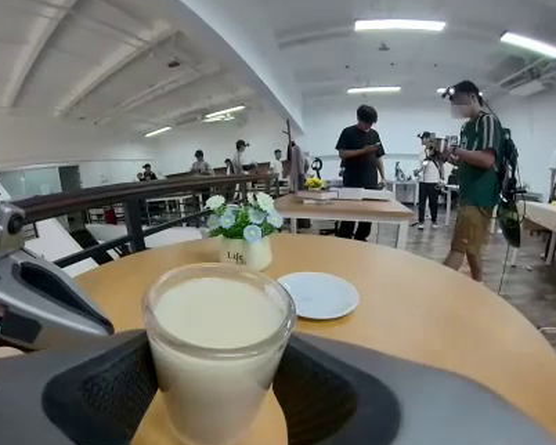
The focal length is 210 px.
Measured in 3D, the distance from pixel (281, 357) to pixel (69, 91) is six thousand ninety-nine millimetres.
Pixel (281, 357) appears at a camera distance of seventy-five millimetres.
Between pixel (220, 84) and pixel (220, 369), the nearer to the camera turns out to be pixel (220, 369).
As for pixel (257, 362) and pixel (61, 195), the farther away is pixel (61, 195).
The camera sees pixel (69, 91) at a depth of two thousand seven hundred ninety-six millimetres.
